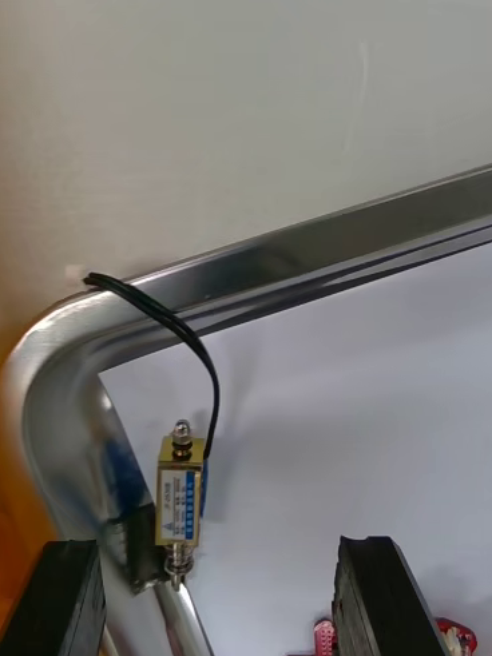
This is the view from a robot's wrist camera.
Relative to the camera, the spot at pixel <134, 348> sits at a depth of 157 mm.
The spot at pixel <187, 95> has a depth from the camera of 147 mm.
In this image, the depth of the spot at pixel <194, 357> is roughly 162 mm.
